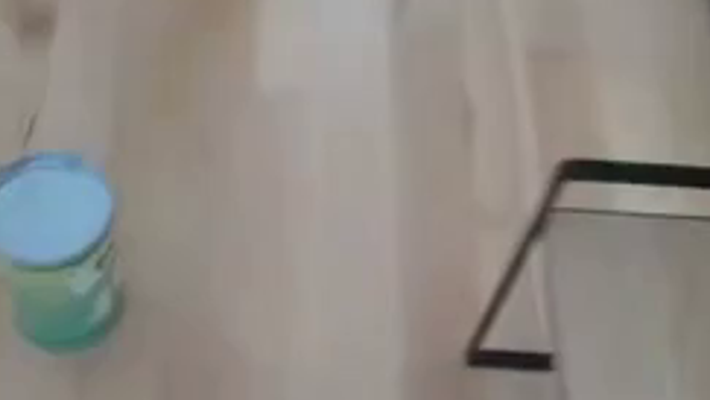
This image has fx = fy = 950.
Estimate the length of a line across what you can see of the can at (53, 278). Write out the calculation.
Real span: about 11.2 cm
Edge pixels: (42, 153), (60, 351)
Apparent span = sqrt((60 - 42)^2 + (351 - 153)^2) = 199 px
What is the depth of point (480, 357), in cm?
55.1
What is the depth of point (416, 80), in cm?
65.5
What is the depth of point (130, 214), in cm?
59.6
